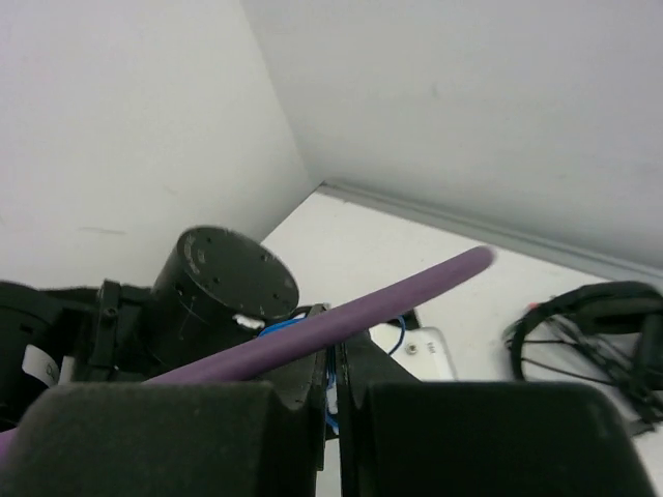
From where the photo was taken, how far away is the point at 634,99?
0.450m

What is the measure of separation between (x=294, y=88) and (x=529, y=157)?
0.467 metres

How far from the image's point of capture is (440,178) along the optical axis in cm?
71.6

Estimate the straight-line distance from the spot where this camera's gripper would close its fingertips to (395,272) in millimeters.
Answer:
511

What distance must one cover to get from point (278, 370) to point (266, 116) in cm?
84.1

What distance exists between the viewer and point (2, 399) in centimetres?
14.2

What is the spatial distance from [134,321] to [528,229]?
2.087 feet

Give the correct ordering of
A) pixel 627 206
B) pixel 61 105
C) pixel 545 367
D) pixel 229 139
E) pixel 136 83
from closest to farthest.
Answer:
1. pixel 545 367
2. pixel 627 206
3. pixel 61 105
4. pixel 136 83
5. pixel 229 139

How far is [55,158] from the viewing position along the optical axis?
0.596 meters

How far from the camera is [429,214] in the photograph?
75.7cm

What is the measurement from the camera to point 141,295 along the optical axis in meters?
0.182

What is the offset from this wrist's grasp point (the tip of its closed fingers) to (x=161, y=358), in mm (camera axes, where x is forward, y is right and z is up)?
(14, -68, -20)

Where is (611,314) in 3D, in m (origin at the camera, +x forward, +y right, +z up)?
(0.434, 0.296, -0.068)

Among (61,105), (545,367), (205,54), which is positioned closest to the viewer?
(545,367)

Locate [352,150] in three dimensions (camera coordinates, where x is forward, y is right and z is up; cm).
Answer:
(82.1, 3.2, 20.3)

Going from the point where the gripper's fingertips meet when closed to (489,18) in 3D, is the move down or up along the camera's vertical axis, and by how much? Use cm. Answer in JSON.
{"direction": "up", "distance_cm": 30.7}

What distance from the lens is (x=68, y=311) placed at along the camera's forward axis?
18.5cm

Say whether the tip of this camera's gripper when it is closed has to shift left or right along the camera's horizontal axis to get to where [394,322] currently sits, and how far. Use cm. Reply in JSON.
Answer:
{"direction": "right", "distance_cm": 3.1}

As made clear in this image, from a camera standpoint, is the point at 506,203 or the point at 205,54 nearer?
the point at 506,203

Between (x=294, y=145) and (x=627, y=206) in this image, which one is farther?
(x=294, y=145)

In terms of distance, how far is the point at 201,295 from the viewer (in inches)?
5.77

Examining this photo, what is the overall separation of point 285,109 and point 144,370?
0.793 m

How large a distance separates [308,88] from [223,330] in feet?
2.360

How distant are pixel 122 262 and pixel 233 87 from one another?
0.386 metres

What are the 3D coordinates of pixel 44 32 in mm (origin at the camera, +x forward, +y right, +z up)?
(544, -395, 295)

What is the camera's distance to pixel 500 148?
0.600 meters

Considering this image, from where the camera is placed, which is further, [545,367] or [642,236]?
[642,236]
